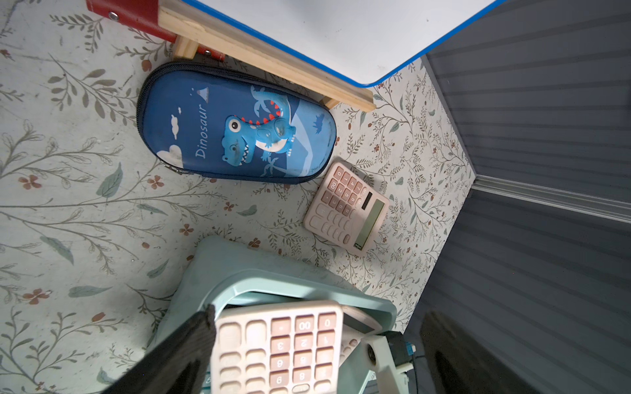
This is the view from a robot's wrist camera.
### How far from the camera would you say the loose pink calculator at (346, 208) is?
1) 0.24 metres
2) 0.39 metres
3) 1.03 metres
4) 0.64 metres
2) 0.39 metres

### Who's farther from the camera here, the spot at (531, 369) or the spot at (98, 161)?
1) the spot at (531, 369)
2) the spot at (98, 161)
1) the spot at (531, 369)

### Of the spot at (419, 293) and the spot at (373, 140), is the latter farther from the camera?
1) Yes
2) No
2) No

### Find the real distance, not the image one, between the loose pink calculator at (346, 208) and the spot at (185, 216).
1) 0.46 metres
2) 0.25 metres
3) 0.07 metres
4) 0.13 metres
2) 0.25 metres

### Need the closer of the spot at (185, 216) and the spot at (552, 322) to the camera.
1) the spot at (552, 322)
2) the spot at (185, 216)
2) the spot at (185, 216)

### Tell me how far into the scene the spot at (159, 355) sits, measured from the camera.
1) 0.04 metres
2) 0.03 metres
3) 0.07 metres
3) 0.07 metres

